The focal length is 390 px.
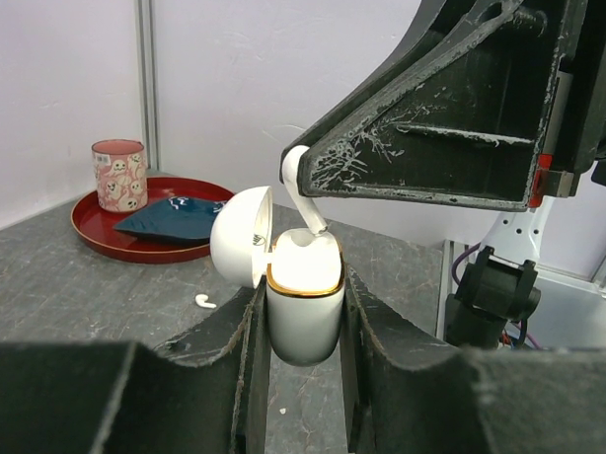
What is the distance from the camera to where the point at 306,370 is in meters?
0.466

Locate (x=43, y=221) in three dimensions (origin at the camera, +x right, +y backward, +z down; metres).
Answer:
(-0.451, -0.679, -0.009)

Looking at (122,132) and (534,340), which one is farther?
(122,132)

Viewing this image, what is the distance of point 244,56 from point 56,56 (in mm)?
337

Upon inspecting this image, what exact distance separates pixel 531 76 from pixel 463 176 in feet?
0.129

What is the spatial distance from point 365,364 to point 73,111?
0.851 meters

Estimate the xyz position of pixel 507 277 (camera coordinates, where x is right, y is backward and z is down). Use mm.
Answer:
(242, -447, 60)

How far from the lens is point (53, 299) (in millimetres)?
517

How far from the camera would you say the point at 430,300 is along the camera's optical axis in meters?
0.620

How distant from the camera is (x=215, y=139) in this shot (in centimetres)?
89.9

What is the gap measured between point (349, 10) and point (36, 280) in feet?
2.200

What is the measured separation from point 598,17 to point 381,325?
0.415 ft

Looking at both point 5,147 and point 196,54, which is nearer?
point 5,147

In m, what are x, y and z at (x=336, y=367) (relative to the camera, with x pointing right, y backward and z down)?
(0.041, -0.476, 0.174)

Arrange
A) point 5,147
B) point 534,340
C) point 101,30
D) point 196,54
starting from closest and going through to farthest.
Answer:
1. point 534,340
2. point 5,147
3. point 101,30
4. point 196,54

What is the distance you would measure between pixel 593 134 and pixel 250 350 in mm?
135

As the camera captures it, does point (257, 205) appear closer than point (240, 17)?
Yes

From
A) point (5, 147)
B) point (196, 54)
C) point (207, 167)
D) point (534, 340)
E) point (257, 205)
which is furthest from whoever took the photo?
point (207, 167)

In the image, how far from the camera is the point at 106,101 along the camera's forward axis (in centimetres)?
81.1

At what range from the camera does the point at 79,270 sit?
575mm

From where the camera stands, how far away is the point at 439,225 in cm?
80.1

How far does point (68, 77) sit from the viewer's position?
720 mm

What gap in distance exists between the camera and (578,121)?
12.9 centimetres
